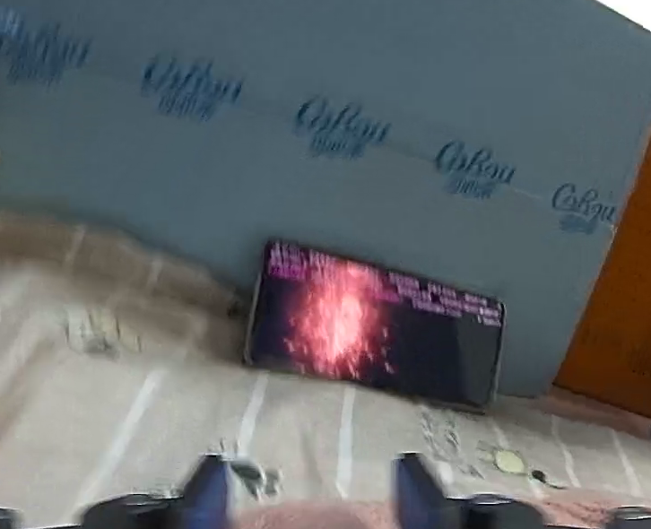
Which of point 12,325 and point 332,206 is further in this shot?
point 332,206

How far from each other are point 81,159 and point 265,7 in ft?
0.42

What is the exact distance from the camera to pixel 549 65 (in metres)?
0.39

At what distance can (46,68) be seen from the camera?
32.7 centimetres

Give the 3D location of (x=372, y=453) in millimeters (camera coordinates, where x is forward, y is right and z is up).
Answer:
(296, 22, -86)

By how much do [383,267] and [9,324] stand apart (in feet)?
0.71

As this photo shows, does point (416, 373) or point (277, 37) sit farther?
point (416, 373)

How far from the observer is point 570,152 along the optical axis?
1.337 ft

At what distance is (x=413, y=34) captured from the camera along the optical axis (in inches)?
14.33

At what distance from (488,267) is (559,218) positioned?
0.195 feet

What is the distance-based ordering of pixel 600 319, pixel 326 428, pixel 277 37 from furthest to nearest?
pixel 600 319
pixel 277 37
pixel 326 428

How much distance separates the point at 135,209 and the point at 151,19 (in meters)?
0.10

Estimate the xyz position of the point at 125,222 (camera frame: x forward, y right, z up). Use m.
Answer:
(0.359, -0.111, 0.024)

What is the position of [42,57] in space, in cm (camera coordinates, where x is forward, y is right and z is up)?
(32.5, -15.0, 11.3)

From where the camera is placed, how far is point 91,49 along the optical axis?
0.33m

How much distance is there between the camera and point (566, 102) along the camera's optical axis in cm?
39.6

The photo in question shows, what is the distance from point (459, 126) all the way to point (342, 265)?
108mm

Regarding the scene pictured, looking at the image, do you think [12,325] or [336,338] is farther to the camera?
[336,338]

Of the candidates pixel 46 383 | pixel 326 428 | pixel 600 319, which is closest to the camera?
pixel 46 383

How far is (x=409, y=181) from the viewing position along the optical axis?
388 millimetres

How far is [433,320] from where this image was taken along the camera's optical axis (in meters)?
0.40

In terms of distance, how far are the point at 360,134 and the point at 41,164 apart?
0.583ft

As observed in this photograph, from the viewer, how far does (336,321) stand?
0.38 m
